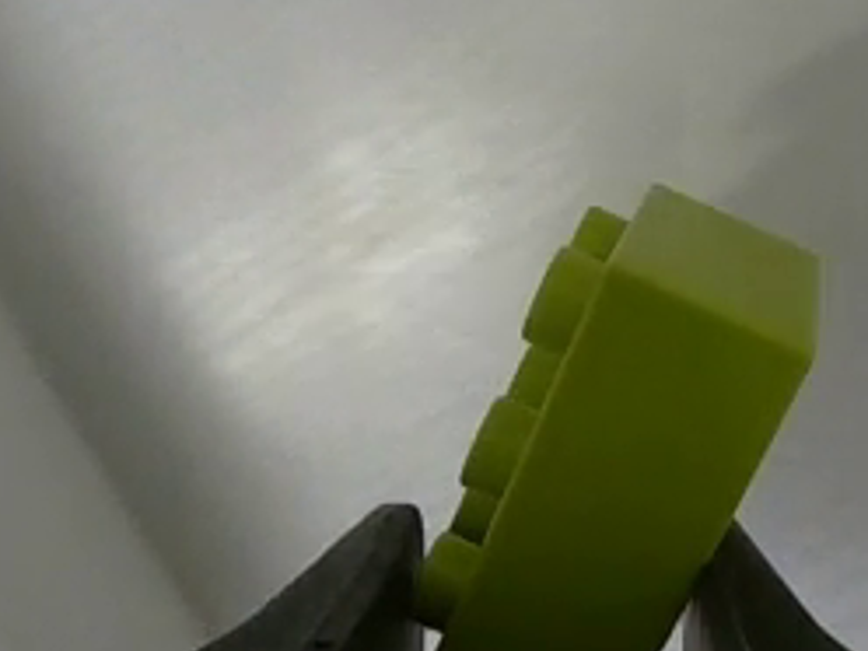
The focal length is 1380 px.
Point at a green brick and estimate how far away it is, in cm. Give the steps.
Location: (628, 449)
Edge pixels: (490, 408), (728, 527)
Span in the image = sqrt((728 - 490)^2 + (527 - 408)^2) = 266 px
Actual span ≈ 2.4 cm
Depth = focal length * actual span / span in the image = 1380 * 2.4 / 266 = 12.5 cm
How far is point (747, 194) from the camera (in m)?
0.18
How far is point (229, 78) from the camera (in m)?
0.18
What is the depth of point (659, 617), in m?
0.13
